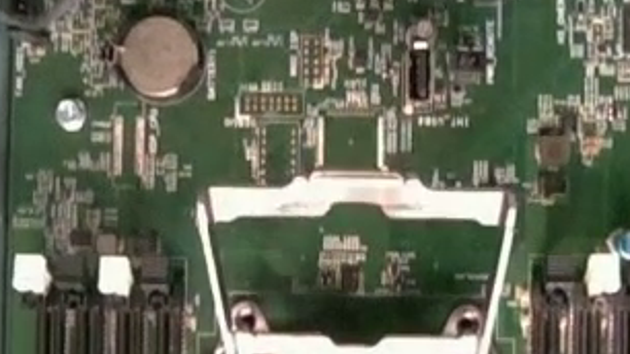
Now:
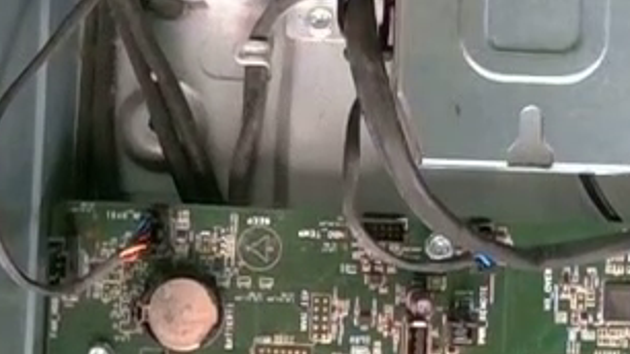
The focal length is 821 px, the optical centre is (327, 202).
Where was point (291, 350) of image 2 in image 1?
[280, 98]
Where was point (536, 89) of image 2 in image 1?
out of view
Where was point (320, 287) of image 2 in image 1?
[310, 27]
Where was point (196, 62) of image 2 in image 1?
out of view
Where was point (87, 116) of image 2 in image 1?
out of view
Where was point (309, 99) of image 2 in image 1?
out of view
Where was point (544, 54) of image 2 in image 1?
out of view
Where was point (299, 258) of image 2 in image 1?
out of view
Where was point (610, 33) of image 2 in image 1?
out of view
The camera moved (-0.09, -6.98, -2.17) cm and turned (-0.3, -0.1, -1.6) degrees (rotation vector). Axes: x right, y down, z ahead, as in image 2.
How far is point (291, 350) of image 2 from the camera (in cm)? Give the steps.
Match in image 1: (280, 98)
Lens distortion: small
Corrected for the turn = (280, 98) rotated by (0.3, 0.1, 1.6) degrees = (284, 92)
Disparity in y = 92 − 350 = -258 px
Pixels from centre = 92 − 202 = -110 px
Depth = (focal length × move down − pixels from centre × move ahead) ÷ disparity = (821 × (-6.98) − (-110) × (-2.17)) ÷ (-258) = (-5730.58 − 238.7) ÷ (-258) = -5969.28 ÷ (-258) = 23.1 cm
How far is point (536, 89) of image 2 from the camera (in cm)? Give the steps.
Match in image 1: out of view, so can't triangulate
Depth ≈ 14.8 cm
